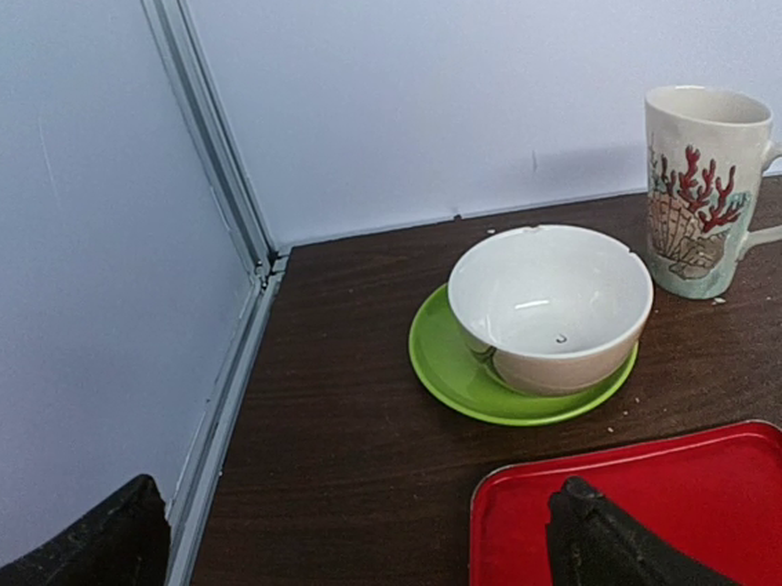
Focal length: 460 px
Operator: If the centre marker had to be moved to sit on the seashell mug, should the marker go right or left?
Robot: Right
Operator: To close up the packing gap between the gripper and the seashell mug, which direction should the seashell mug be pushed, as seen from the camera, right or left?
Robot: Left
